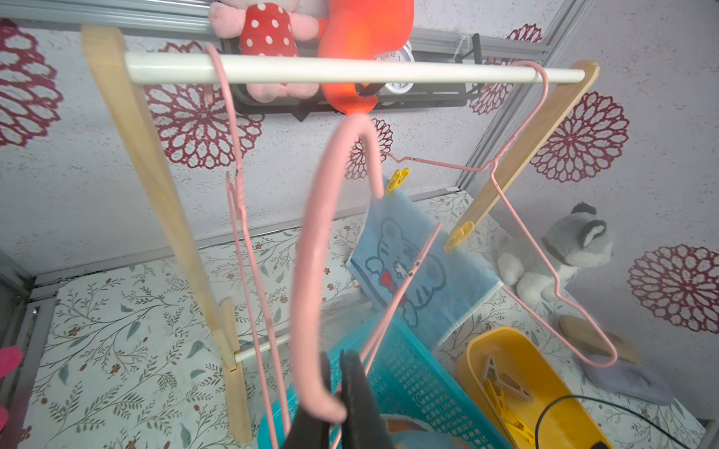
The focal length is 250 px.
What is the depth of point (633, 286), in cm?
59.4
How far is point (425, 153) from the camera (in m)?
0.75
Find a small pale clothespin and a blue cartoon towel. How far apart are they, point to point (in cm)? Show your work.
Small pale clothespin: at (460, 234), depth ≈ 35.3 cm
Blue cartoon towel: at (453, 283), depth ≈ 38.3 cm
Offset in the image plane ≈ 7.1 cm
Depth offset = 38.3 - 35.3 = 3.0 cm
Total distance = √(offset in the image plane² + depth offset²) = √(7.1² + 3.0²) = 7.7 cm
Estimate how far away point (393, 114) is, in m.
0.61
